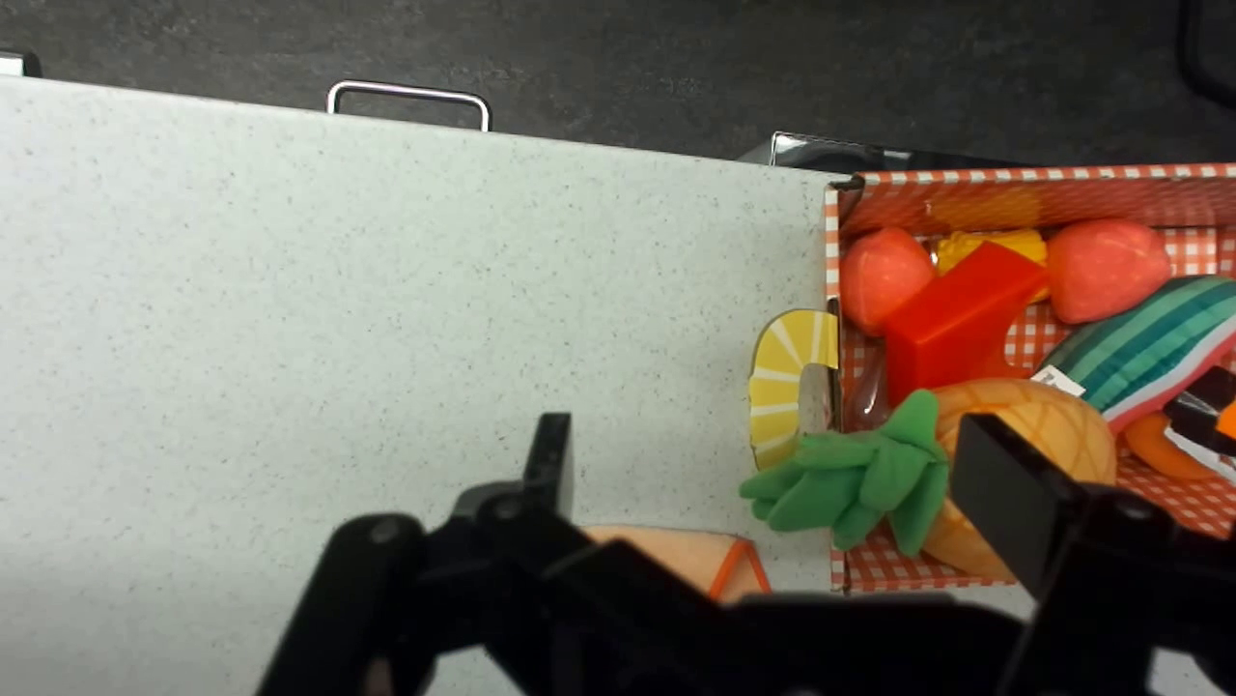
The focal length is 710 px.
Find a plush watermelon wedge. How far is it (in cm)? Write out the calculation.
Location: (1149, 339)
Opposite edges: (1123, 313), (1172, 396)
Size in the image = sqrt((1172 - 1123)^2 + (396 - 313)^2) = 96 px
True size: about 4.5 cm
Distance = focal length * true size / size in the image = 710 * 4.5 / 96 = 33.3 cm
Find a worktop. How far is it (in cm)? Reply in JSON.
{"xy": [386, 291], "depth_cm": 37.8}
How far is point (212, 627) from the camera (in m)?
0.405
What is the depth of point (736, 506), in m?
0.407
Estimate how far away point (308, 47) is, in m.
1.166
